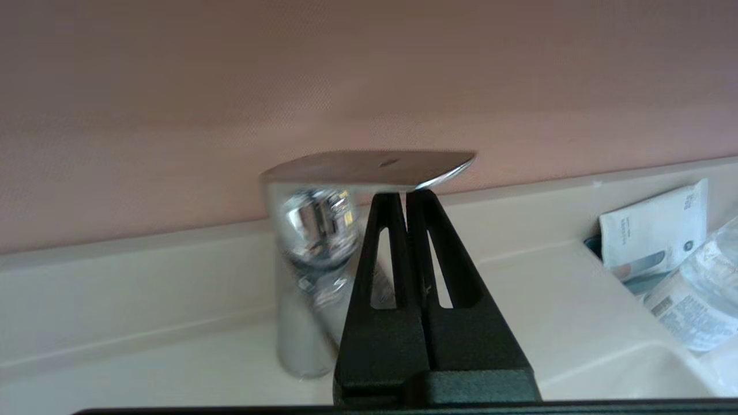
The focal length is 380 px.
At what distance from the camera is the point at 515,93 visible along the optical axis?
11.29 inches

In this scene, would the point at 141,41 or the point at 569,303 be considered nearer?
the point at 141,41

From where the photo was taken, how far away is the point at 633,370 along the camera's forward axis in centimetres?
32.7

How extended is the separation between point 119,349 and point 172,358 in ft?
0.14

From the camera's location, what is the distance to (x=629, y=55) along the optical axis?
0.982 ft

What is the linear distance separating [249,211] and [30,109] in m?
0.13

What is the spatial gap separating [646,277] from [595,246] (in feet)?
0.23

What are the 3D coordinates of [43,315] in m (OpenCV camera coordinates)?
(-0.224, 0.070, 0.255)

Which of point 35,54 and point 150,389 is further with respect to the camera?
point 150,389

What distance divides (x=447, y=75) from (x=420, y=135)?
46 millimetres

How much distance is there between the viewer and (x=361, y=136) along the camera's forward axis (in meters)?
0.27

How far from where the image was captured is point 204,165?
24.1 centimetres

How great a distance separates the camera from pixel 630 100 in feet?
1.09

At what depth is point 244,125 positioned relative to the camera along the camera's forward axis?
0.765 ft

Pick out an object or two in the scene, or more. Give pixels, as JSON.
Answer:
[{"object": "flat chrome faucet handle", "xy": [369, 168]}]

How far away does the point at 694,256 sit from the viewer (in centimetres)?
33.8

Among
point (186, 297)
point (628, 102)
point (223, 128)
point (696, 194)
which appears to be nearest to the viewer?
point (223, 128)

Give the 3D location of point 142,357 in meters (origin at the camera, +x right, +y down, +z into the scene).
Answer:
(-0.170, 0.108, 0.278)
